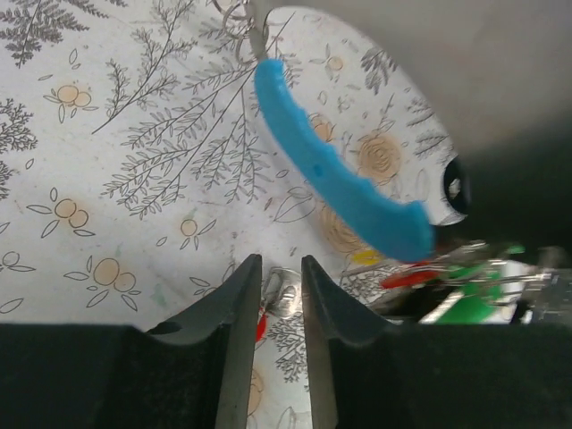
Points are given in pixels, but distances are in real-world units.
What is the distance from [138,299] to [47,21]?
15.6cm

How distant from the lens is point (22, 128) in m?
0.17

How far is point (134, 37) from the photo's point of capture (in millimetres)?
190

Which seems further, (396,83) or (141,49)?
(396,83)

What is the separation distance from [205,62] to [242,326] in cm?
16.2

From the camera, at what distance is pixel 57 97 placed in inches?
6.90

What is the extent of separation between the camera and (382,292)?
0.18m

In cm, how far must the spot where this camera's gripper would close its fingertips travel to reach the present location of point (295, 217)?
4.2

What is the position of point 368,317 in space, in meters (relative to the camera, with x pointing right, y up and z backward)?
(0.019, -0.023, -0.083)

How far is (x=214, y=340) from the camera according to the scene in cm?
6.2

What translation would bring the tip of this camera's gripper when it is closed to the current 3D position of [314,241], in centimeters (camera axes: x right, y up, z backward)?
(1.8, 0.7, -3.5)

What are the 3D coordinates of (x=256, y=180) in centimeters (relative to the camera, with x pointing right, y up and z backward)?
(-1.7, 2.1, -18.6)

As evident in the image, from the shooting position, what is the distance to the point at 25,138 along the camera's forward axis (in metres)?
0.17

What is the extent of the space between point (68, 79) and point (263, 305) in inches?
6.05

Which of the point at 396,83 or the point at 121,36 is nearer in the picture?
the point at 121,36

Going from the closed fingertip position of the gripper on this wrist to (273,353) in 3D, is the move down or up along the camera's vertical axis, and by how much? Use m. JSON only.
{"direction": "down", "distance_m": 0.047}

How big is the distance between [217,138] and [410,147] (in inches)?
4.47

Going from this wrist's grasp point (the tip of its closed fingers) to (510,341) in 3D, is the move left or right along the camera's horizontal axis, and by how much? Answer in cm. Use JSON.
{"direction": "right", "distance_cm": 2.5}

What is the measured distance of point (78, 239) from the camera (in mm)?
163

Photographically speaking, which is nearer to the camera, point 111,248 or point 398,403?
point 398,403

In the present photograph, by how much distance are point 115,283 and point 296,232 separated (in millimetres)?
91

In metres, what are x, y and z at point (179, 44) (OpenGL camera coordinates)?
(-0.061, 0.099, -0.194)

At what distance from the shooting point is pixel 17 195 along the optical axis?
162mm

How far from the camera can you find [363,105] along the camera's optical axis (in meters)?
0.21

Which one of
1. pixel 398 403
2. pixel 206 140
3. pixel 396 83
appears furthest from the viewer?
pixel 396 83

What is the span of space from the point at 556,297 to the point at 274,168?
18.3cm

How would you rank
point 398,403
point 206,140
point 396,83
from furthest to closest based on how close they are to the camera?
1. point 396,83
2. point 206,140
3. point 398,403
